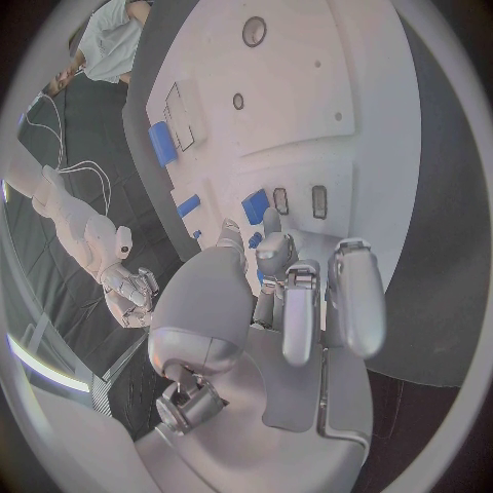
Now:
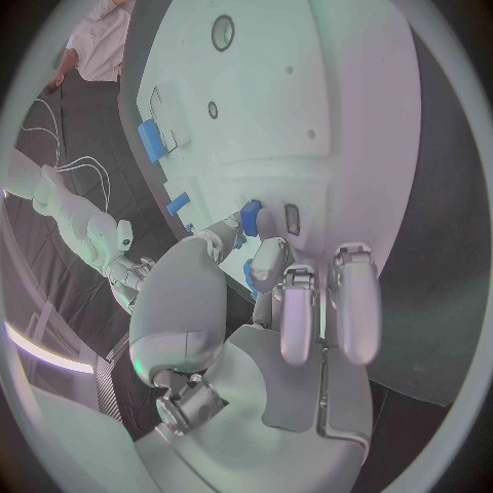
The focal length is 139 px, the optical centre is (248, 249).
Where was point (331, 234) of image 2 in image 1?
[356, 215]
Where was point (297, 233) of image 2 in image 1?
[323, 216]
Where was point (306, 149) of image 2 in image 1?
[334, 130]
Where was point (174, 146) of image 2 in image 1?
[190, 142]
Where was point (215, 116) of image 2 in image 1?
[240, 107]
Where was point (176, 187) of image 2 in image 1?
[185, 191]
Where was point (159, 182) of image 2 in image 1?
[165, 192]
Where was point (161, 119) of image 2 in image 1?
[177, 117]
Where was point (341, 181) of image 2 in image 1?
[364, 159]
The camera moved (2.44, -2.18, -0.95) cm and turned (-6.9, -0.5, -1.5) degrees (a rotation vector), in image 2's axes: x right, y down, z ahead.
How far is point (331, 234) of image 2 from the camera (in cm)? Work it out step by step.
Same point in image 1: (356, 215)
Lens distortion: too large to triangulate
Depth ≈ 9.8 cm
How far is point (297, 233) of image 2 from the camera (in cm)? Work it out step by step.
Same point in image 1: (323, 216)
Lens distortion: too large to triangulate
Depth ≈ 11.2 cm
